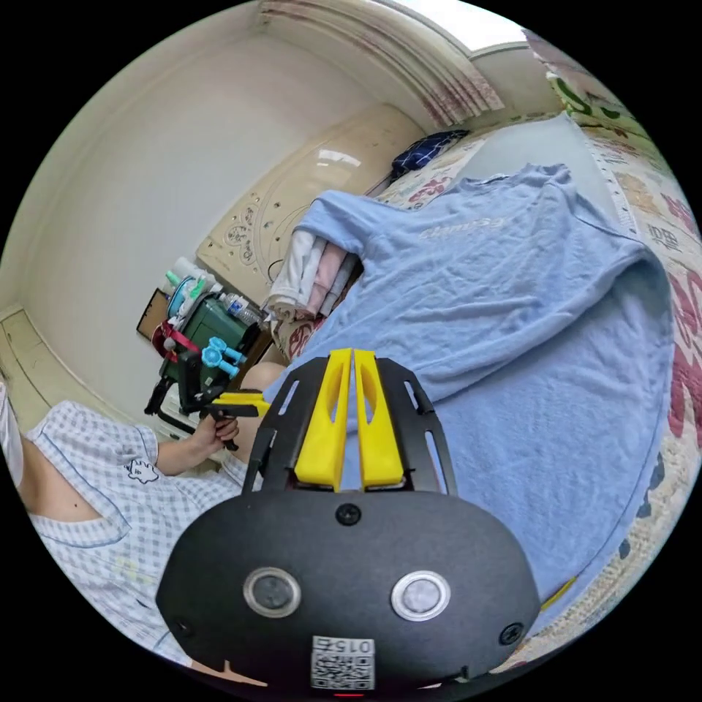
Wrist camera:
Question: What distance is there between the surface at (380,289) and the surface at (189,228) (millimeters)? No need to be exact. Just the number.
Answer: 1480

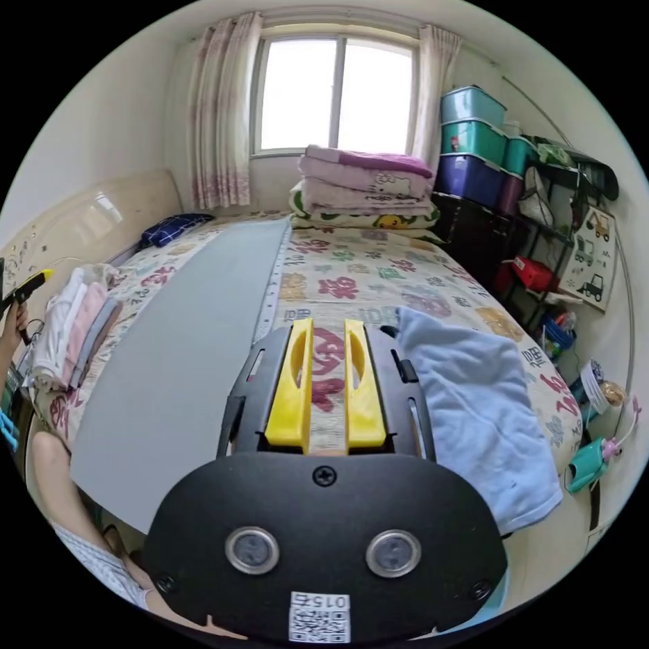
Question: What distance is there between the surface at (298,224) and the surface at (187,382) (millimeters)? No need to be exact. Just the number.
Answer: 1199

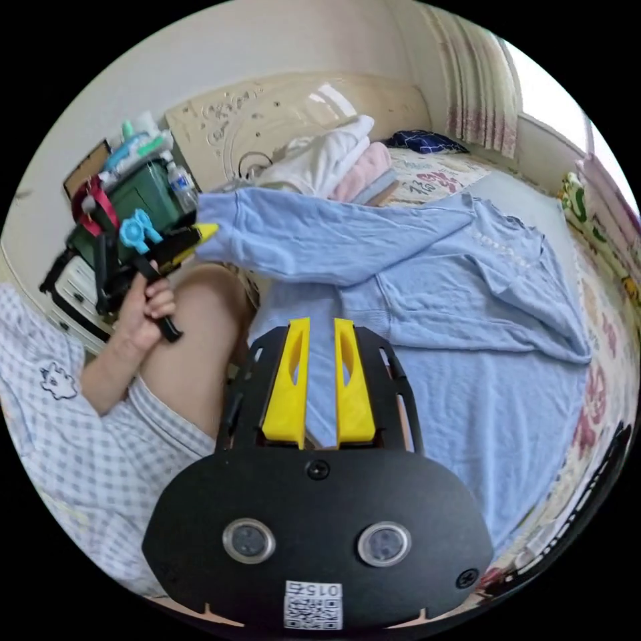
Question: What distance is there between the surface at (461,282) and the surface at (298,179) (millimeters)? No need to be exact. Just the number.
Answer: 320

